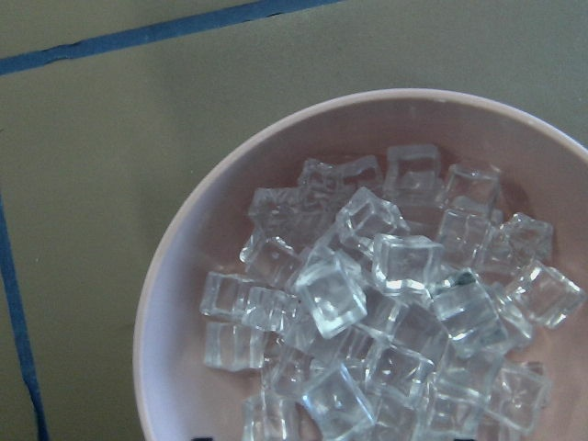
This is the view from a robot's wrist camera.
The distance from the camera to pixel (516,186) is 18.9 cm.
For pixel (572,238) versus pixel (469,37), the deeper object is pixel (469,37).
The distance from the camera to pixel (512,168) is 18.0 cm.
